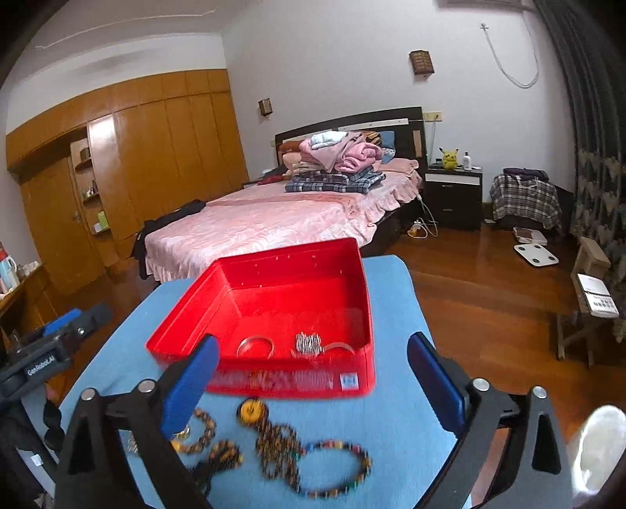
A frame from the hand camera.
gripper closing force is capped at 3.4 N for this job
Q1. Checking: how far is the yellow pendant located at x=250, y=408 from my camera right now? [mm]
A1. 199 millimetres

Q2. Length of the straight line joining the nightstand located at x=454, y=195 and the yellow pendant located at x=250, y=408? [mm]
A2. 1909 millimetres

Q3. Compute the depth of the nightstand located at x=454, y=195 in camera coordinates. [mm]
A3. 1560 millimetres

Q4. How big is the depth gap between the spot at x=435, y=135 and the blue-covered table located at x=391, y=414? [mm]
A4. 1558 millimetres

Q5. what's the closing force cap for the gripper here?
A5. the closing force is capped at 3.4 N.

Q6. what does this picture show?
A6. a gripper's view of a blue surface with a red plastic tray and some jewelry on it, in a bedroom with a pink-covered bed behind.

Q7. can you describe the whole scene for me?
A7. a red tray holding a few silvery pieces of jewelry sits on a blue surface, with beaded strings lying in front of it and dark gripper jaws with blue pads at the bottom. behind it is a bedroom with a pink bed stacked with folded fabric, a wooden wardrobe wall on the left and dark curtains on the right. the floor is shiny brown wood.

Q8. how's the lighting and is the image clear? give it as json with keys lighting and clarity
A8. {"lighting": "bright and fairly even indoors", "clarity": "mostly clear, with fine details a bit soft"}

